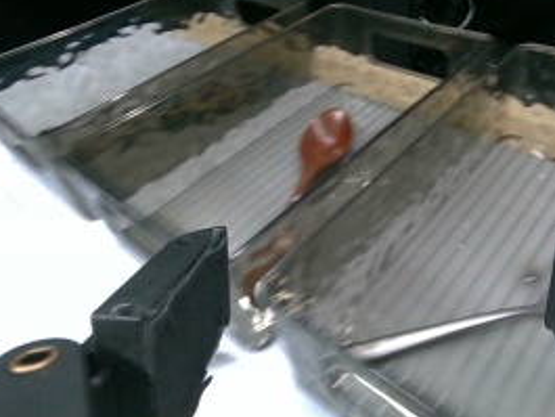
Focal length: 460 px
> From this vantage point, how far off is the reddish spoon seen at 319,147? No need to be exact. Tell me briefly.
The reddish spoon seen at 319,147 sits about 35 cm away.
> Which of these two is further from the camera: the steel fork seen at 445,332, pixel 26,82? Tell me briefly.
pixel 26,82
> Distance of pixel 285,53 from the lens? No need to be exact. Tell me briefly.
Roughly 39 cm.
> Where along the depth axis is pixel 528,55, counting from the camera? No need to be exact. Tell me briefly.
About 30 cm.
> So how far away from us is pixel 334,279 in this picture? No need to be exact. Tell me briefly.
Approximately 24 cm.
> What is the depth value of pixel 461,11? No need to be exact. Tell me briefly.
Around 160 cm.
